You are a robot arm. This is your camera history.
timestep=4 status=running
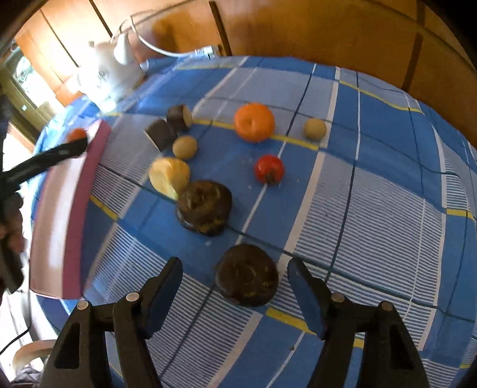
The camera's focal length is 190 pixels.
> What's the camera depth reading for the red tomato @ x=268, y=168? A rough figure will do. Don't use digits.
One hundred fifty-two millimetres
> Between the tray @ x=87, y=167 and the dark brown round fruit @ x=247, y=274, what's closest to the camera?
The dark brown round fruit
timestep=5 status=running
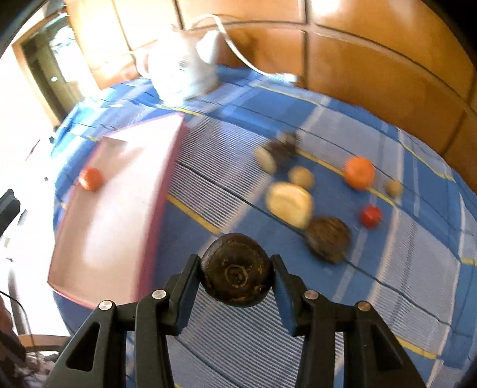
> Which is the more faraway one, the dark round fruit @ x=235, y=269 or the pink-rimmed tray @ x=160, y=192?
The pink-rimmed tray
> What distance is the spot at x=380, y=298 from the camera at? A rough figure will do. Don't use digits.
One hundred twenty-six millimetres
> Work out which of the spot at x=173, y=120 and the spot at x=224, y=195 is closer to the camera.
The spot at x=224, y=195
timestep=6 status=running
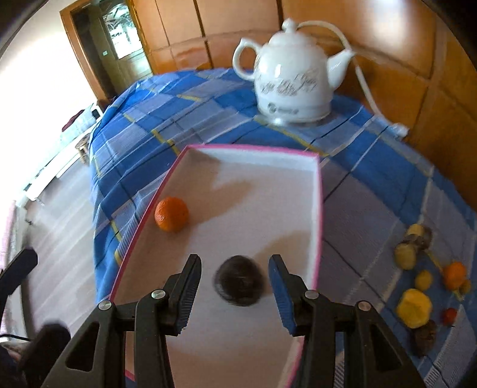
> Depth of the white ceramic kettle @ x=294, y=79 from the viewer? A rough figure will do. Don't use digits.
Two hundred forty-four millimetres
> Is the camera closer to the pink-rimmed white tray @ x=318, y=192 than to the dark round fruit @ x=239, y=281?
No
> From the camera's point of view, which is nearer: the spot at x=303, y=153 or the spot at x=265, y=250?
The spot at x=265, y=250
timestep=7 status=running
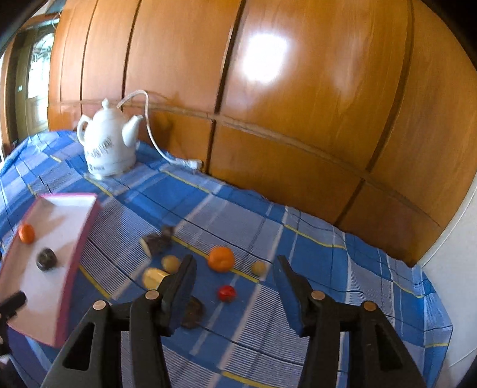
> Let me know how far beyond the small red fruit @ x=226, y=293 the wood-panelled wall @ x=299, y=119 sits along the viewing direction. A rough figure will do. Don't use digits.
One hundred forty-one millimetres
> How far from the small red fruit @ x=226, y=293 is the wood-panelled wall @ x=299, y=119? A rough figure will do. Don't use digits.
Three hundred sixty-five millimetres
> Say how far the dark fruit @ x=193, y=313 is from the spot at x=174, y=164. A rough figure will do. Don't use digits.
Four hundred eighteen millimetres
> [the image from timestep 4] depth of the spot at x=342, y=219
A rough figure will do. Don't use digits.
One hundred thirty-eight millimetres
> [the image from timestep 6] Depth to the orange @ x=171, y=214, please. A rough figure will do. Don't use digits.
One hundred ninety millimetres
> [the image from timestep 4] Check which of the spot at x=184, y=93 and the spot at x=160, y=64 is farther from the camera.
The spot at x=160, y=64
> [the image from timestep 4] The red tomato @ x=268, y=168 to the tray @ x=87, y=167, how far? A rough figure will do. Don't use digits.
Two hundred fifty-five millimetres
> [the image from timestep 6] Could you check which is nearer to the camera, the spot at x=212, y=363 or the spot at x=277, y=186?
The spot at x=212, y=363
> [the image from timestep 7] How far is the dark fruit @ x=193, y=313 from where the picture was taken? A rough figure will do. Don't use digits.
One hundred ninety-three millimetres
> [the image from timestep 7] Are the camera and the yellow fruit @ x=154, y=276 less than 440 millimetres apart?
Yes
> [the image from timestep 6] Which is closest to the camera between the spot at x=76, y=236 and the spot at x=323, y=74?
The spot at x=323, y=74
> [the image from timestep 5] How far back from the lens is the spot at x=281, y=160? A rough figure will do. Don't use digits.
Two hundred thirteen millimetres
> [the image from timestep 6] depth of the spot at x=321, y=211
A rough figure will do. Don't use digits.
One hundred seventy millimetres
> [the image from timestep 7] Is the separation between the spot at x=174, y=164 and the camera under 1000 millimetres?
Yes
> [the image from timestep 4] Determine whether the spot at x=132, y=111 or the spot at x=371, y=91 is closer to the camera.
The spot at x=371, y=91
